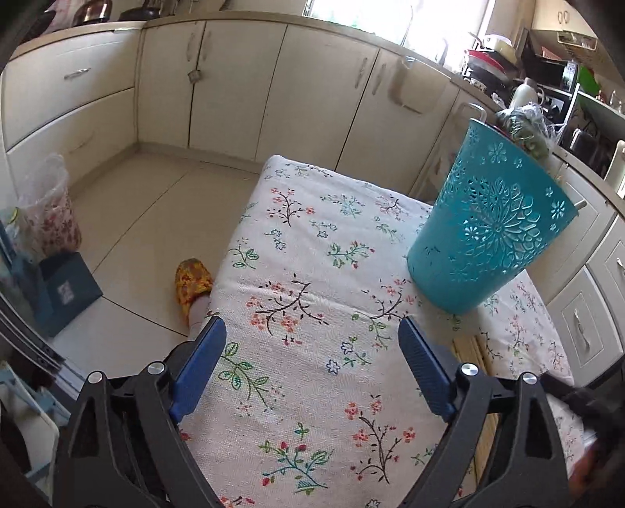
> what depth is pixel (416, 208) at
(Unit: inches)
13.4 in
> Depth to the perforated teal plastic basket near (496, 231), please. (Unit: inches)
5.5 in
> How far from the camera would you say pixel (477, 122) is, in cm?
13.5 cm
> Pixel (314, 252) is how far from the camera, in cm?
20.9 cm
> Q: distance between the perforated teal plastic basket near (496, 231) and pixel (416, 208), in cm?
20.8 cm
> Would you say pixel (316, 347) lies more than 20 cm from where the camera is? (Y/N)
N
